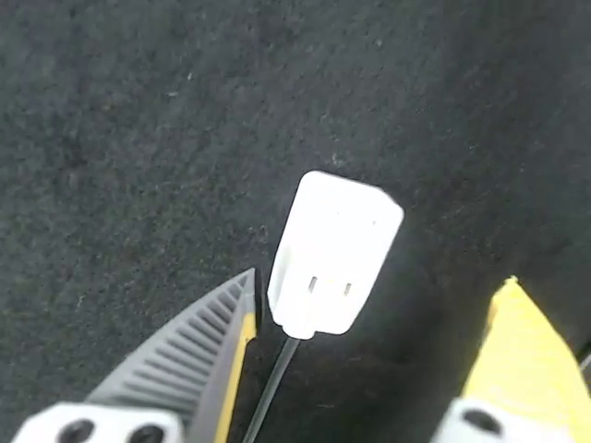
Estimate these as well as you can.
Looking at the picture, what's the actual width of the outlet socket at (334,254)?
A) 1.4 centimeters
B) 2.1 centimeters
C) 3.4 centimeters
C
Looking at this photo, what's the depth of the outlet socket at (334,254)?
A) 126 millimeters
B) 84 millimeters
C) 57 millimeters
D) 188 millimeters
A
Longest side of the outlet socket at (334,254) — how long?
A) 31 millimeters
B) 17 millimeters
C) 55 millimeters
C
